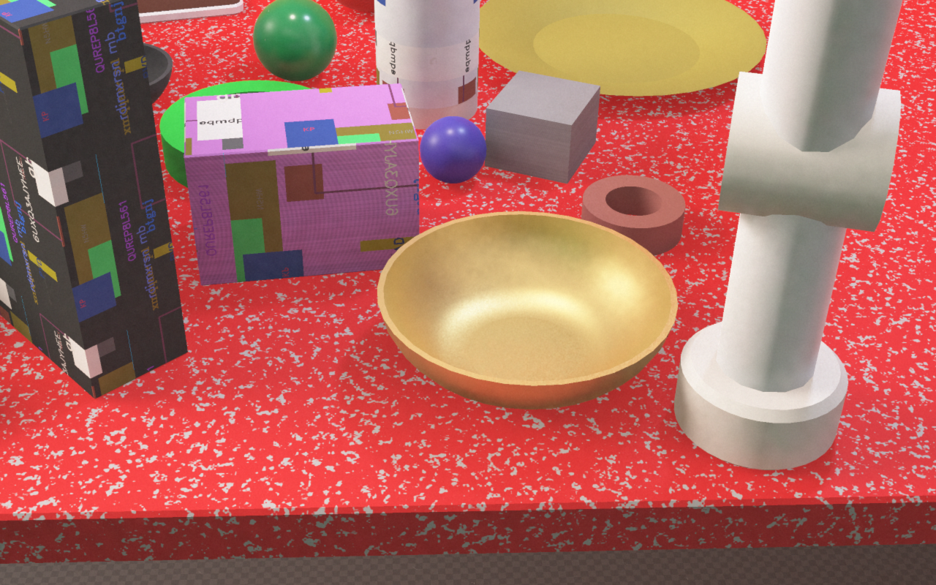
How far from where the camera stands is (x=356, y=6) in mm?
937

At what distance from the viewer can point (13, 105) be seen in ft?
1.67

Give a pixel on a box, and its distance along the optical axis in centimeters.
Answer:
(300,181), 63.3 centimeters

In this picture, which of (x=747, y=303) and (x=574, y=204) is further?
(x=574, y=204)

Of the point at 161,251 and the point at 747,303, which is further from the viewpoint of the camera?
the point at 161,251

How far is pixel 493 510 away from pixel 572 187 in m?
0.27

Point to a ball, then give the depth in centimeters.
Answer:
(453,149), 72.3 centimeters

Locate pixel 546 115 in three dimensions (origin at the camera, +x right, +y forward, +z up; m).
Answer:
(0.047, 0.739, 0.105)

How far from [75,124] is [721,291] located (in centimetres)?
33.9

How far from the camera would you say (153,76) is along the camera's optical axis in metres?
0.83

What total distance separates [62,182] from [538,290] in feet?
0.80

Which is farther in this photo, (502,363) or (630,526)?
(502,363)

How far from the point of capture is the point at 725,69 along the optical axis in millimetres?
856

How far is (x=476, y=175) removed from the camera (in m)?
0.76

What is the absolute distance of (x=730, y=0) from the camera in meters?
0.99

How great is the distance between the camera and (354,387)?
593mm

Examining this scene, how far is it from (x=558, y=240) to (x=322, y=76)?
292mm

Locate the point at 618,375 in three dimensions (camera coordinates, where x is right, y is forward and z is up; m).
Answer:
(0.066, 0.545, -0.036)

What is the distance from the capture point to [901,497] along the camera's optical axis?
0.54m
